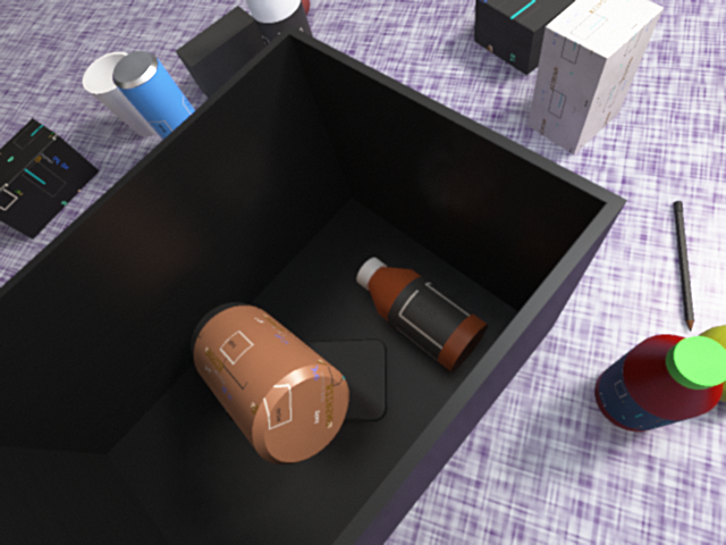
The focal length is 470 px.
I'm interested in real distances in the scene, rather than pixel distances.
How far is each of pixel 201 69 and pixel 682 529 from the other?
67.6cm

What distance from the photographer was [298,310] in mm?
489

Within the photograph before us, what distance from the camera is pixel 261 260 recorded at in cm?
47.2

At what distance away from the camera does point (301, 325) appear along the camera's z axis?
481 mm

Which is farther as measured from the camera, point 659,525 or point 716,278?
point 716,278

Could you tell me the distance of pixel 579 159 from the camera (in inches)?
19.74

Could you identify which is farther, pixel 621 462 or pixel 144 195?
pixel 621 462

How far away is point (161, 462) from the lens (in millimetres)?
451

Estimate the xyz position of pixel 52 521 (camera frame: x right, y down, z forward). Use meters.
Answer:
(-0.221, 0.177, 0.333)

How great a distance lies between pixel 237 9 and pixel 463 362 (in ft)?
1.720

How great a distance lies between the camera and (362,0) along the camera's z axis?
0.672 meters

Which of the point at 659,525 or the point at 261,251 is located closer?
the point at 659,525

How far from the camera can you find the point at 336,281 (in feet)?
1.621

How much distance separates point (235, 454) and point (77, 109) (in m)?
0.571

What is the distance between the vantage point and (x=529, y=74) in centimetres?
56.1

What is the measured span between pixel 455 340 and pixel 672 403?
15.5 centimetres

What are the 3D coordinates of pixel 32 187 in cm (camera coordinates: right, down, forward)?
(-40.4, -10.3, 57.2)
